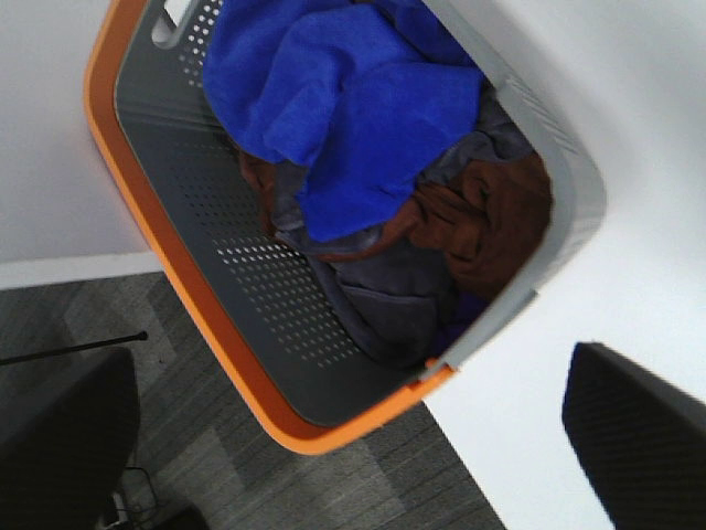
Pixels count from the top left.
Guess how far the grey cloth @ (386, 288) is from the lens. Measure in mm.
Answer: 448
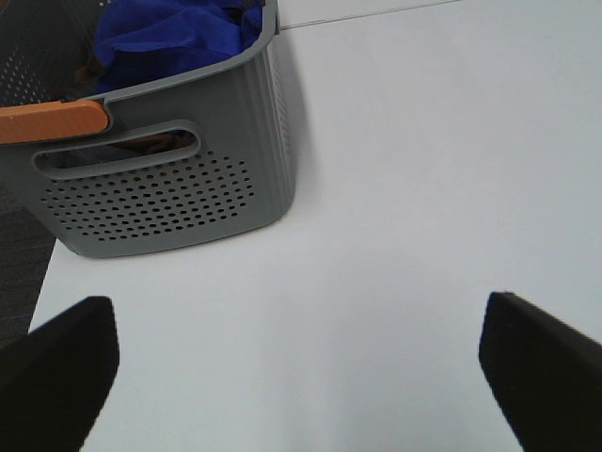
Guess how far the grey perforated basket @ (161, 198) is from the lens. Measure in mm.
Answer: 385
